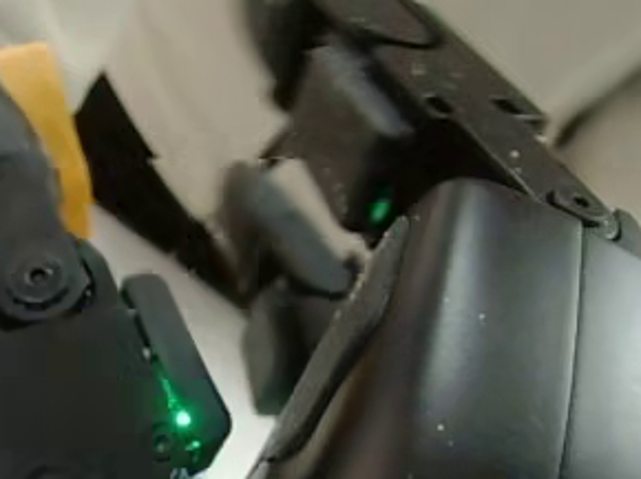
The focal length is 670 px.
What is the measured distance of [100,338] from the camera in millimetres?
73

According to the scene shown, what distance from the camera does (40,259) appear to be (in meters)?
0.076

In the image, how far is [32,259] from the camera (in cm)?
7.5

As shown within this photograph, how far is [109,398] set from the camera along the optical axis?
2.73 inches

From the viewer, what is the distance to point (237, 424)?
0.468 metres

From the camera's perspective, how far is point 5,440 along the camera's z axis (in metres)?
0.064

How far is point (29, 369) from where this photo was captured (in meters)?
0.069

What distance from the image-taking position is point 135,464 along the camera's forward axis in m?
0.066
